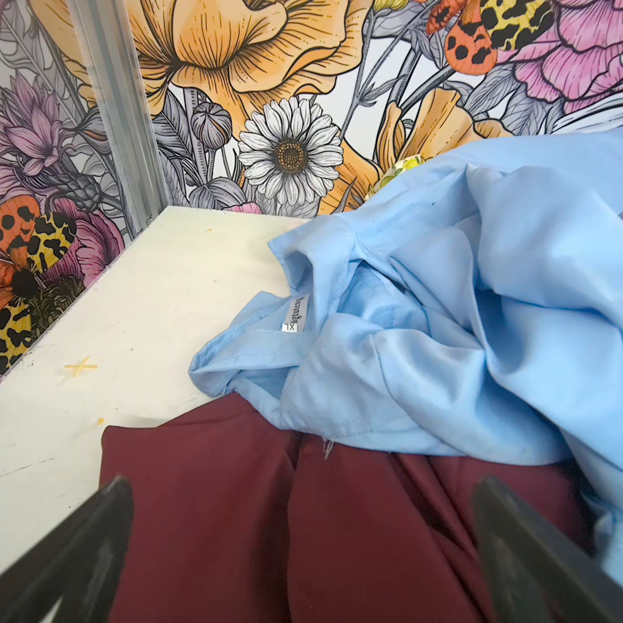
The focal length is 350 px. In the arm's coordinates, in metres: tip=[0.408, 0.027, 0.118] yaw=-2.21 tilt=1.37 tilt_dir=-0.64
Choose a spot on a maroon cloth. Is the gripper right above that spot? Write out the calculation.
Maroon cloth: pixel (280, 530)
Spot straight below the gripper: (299, 590)
Error right in the picture: about -0.010 m
Error up in the picture: about 0.025 m
Picture right, in the arm's axes = (cos(yaw), sin(yaw)) = (cos(-2.21), sin(-2.21)) = (-0.597, -0.803)
Picture up, in the arm's axes = (-sin(yaw), cos(yaw)) = (0.803, -0.597)
Move = error right * picture right + error up * picture up = -0.010 * (-0.597, -0.803) + 0.025 * (0.803, -0.597) = (0.026, -0.007) m
Goal = tip + move = (0.408, 0.027) + (0.026, -0.007) = (0.434, 0.020) m
Distance to move = sqrt(0.026^2 + (-0.007)^2) = 0.027 m
Lined up (within 0.02 m)? 0.027 >= 0.02, so no
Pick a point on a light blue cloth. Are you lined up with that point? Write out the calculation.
Light blue cloth: pixel (508, 336)
Spot straight below the gripper: (299, 590)
Error right in the picture: about 0.082 m
Error up in the picture: about 0.059 m
Picture right, in the arm's axes = (cos(yaw), sin(yaw)) = (cos(-2.21), sin(-2.21)) = (-0.597, -0.803)
Picture up, in the arm's axes = (-sin(yaw), cos(yaw)) = (0.803, -0.597)
Move = error right * picture right + error up * picture up = 0.082 * (-0.597, -0.803) + 0.059 * (0.803, -0.597) = (-0.002, -0.101) m
Goal = tip + move = (0.408, 0.027) + (-0.002, -0.101) = (0.406, -0.074) m
Distance to move = sqrt((-0.002)^2 + (-0.101)^2) = 0.101 m
Lined up (within 0.02 m)? 0.101 >= 0.02, so no
